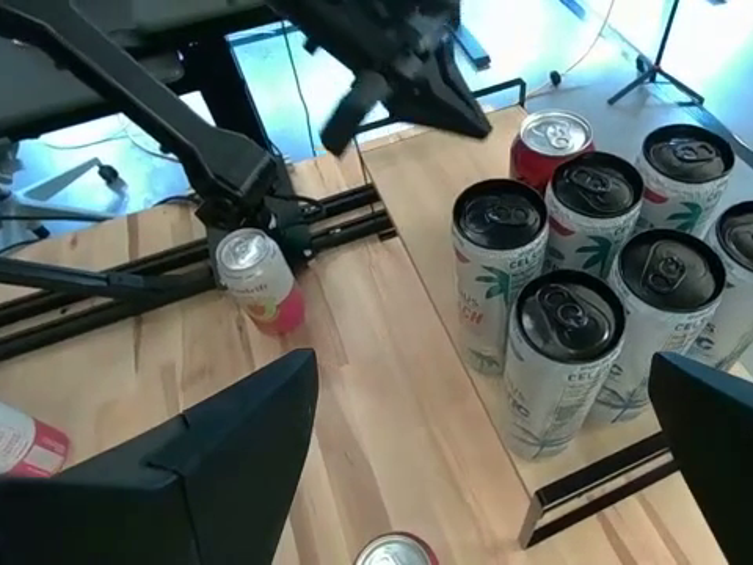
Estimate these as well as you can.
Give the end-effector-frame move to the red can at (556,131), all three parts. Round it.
7 cm right, 3 cm up, 31 cm forward
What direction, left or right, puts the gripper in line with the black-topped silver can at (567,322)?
right
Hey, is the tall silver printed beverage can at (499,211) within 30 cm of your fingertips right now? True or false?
true
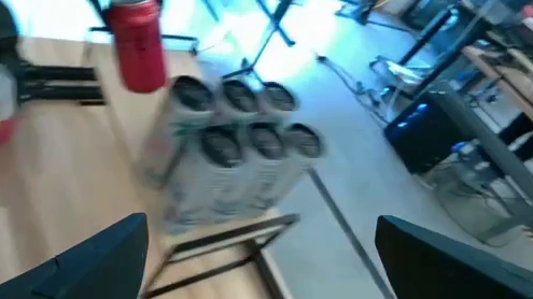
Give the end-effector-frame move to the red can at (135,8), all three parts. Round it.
13 cm left, 9 cm up, 34 cm forward
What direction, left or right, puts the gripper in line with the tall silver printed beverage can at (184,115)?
left
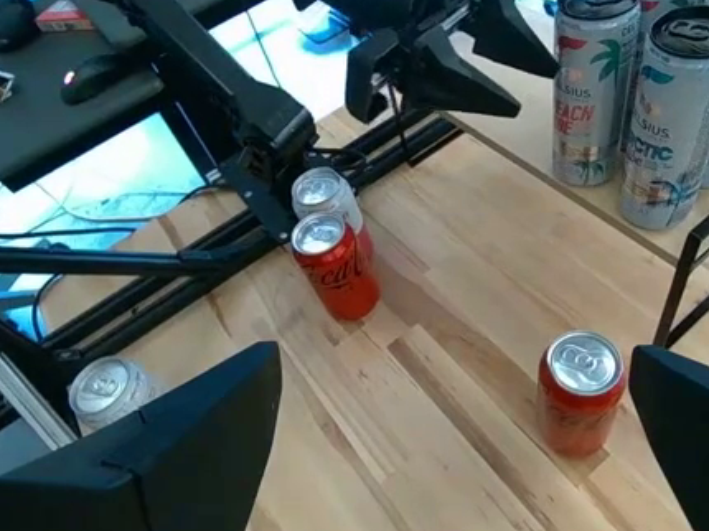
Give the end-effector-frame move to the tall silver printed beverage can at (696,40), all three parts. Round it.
15 cm right, 7 cm up, 25 cm forward
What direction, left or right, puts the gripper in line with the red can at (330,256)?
left
